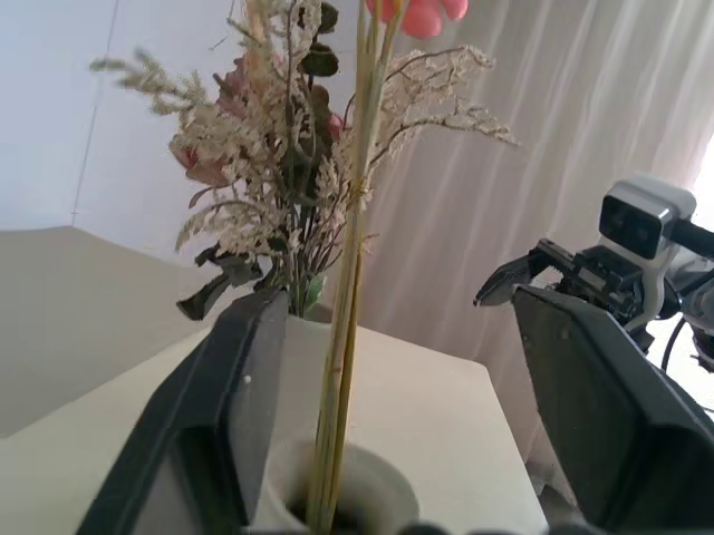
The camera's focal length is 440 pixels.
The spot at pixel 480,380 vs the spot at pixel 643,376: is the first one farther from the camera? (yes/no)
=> yes
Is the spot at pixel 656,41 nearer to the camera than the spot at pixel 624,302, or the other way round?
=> the spot at pixel 624,302
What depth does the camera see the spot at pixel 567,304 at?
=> 8 cm
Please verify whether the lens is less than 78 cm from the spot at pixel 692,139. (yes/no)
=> no
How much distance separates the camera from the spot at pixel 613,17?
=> 115 cm
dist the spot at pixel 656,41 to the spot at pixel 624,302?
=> 119 cm
